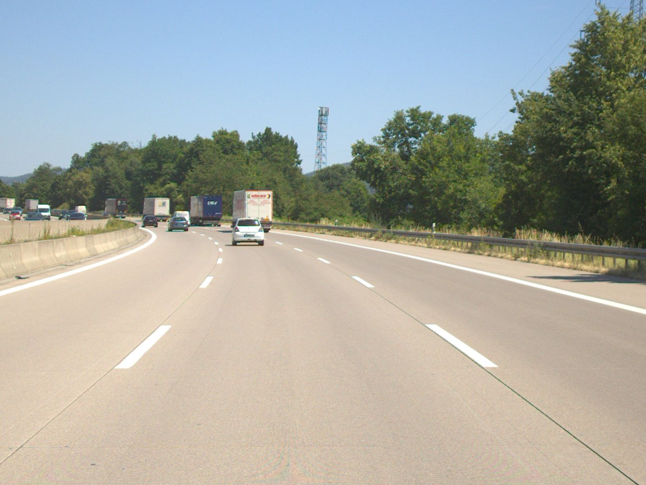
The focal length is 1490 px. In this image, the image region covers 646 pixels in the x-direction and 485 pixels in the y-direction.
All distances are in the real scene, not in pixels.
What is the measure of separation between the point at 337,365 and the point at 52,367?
9.63ft

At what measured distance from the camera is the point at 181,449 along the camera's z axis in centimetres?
982

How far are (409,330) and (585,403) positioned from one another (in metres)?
7.92

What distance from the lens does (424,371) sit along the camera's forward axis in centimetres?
1496

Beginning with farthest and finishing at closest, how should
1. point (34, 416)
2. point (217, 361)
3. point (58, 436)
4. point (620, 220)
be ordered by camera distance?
point (620, 220) > point (217, 361) > point (34, 416) > point (58, 436)

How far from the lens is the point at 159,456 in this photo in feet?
31.7

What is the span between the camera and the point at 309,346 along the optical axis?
17841mm

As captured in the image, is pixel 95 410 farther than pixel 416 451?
Yes

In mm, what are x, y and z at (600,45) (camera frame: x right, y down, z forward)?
(11787, -8337, 63416)

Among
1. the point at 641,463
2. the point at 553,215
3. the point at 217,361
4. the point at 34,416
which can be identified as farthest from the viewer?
the point at 553,215

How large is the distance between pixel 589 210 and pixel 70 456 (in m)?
54.4

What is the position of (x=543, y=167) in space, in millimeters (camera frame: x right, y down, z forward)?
(11447, -3852, 77496)

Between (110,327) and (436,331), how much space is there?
4484 millimetres

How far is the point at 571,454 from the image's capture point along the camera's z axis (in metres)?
9.79

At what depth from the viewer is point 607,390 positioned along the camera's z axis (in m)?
13.3

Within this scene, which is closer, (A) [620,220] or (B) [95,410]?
(B) [95,410]

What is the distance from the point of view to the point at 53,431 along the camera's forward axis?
10736 millimetres

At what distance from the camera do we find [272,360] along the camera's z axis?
630 inches

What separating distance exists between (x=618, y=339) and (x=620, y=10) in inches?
1824

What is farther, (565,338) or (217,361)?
(565,338)

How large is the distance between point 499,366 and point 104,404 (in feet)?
15.9

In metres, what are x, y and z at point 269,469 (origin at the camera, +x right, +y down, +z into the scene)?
(-0.33, 1.38, 9.16)

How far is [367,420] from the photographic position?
1136 centimetres
